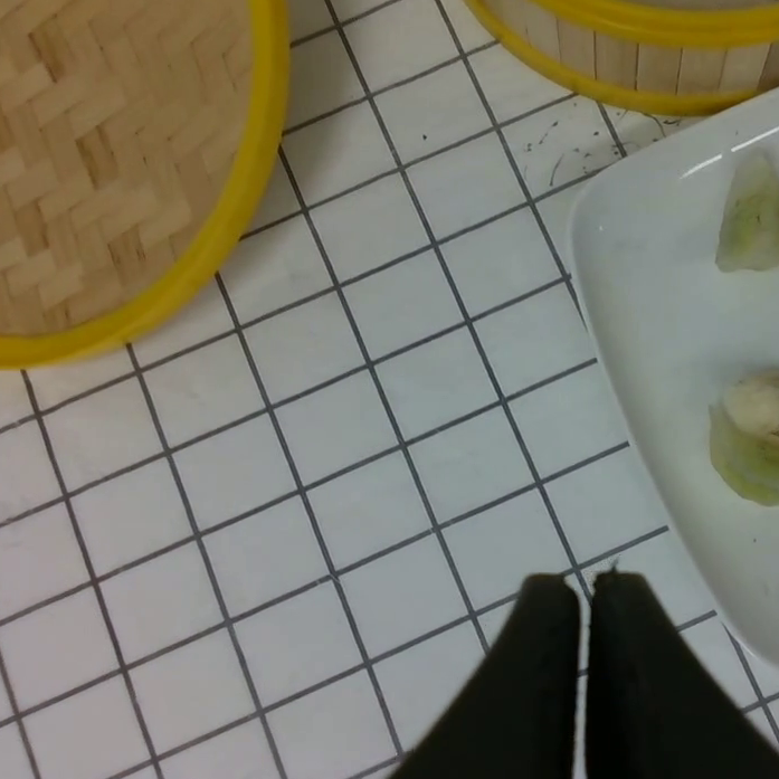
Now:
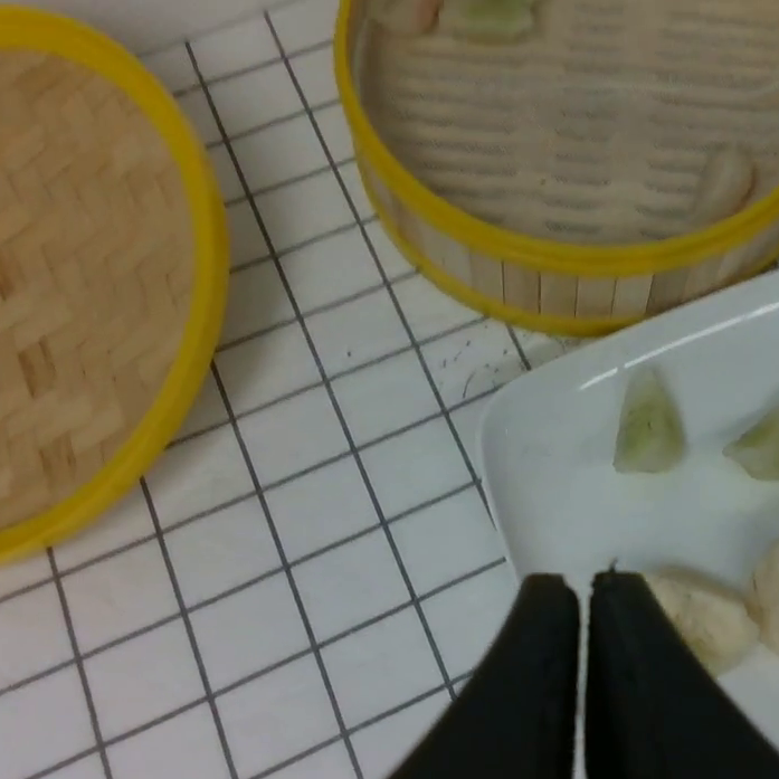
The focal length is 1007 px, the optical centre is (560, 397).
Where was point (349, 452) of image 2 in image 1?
[429, 245]
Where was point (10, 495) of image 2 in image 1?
[84, 290]
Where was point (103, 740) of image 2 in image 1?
[199, 529]
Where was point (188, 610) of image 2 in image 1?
[273, 406]
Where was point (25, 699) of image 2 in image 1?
[119, 494]
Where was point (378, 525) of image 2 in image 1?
[462, 324]
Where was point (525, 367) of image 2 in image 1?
[620, 151]
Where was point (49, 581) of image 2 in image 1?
[132, 376]
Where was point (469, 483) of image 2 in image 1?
[558, 279]
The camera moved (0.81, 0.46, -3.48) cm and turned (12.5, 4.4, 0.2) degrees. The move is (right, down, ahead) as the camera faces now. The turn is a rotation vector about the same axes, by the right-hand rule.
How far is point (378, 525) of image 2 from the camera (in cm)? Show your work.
Match in image 1: (462, 324)
Lens distortion: small
Without the rotation = (462, 324) rotated by (-12.5, -4.4, -0.2) degrees = (382, 546)
Disparity in y = 546 - 525 = 21 px
Pixels from centre = 546 - 397 = 149 px
Depth = (focal length * move down - pixels from centre * move ahead) / disparity = (1007 * 0.46 - 149 * (-3.48)) / 21 = (463.22 - (-518.52)) / 21 = 981.74 / 21 = 46.7 cm
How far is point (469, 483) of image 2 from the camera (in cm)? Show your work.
Match in image 1: (558, 279)
Lens distortion: small
Without the rotation = (558, 279) rotated by (-12.5, -4.4, -0.2) degrees = (480, 500)
Disparity in y = 500 - 483 = 17 px
Pixels from centre = 500 - 397 = 103 px
Depth = (focal length * move down - pixels from centre * move ahead) / disparity = (1007 * 0.46 - 103 * (-3.48)) / 17 = (463.22 - (-358.44)) / 17 = 821.66 / 17 = 48.3 cm
